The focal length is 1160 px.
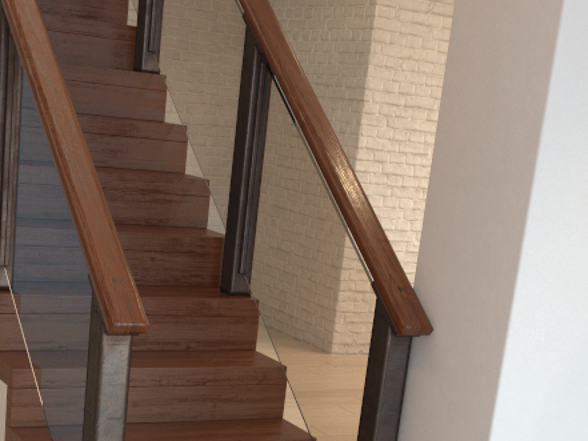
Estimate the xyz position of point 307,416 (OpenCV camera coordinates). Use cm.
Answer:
(5, 65, 385)

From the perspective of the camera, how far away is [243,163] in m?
4.26

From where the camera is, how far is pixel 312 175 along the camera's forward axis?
3.91m

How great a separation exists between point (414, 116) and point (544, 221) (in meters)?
5.04

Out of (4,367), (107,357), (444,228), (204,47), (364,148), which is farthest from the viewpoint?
(364,148)

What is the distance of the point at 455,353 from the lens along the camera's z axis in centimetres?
330

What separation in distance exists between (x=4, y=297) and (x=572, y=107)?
6.15ft

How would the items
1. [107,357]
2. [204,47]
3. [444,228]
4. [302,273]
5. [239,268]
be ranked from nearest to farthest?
[107,357] < [444,228] < [302,273] < [239,268] < [204,47]

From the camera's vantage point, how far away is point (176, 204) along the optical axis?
462 cm

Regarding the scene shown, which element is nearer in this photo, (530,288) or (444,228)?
(530,288)

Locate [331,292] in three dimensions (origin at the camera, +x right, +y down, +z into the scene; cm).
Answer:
(12, 23, 377)

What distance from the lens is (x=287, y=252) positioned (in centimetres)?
403

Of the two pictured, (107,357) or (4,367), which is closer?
(107,357)

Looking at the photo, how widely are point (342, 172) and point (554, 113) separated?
0.86m

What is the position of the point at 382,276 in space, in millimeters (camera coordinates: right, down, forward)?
(259, 166, 3463)

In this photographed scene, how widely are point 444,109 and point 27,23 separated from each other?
1.28 meters

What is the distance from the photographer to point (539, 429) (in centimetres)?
322

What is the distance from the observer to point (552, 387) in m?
3.22

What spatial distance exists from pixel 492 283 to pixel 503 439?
16.8 inches

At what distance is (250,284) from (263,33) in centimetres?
86

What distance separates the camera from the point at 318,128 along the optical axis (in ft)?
12.7

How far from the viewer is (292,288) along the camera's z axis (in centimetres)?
398

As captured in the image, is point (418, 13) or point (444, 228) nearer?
point (444, 228)
